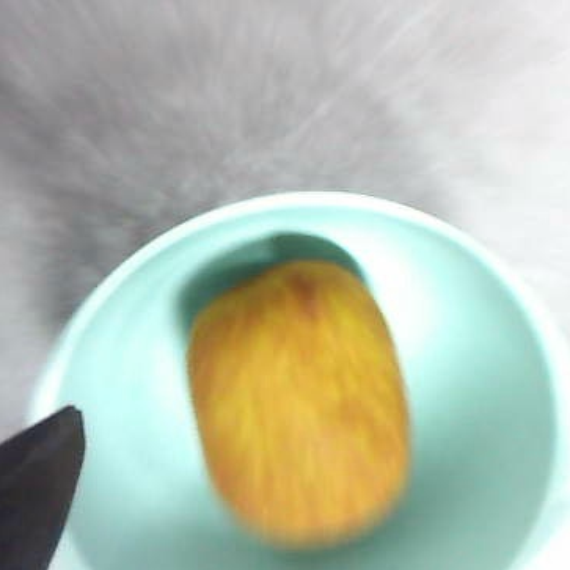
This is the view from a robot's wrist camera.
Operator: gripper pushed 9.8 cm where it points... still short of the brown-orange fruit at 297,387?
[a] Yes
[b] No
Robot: b
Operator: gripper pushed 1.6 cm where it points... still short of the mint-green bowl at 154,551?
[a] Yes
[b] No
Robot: a
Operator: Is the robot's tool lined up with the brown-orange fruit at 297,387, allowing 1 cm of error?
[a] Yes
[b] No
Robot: b
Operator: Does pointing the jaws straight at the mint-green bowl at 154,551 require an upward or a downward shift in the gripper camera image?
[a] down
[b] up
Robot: a
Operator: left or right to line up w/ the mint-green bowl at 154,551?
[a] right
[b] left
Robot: b
